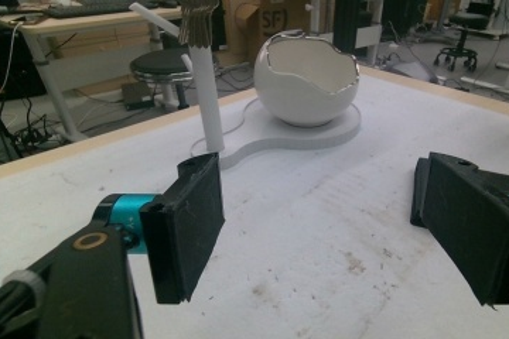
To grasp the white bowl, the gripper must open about 12 cm.
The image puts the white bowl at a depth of 36 cm.
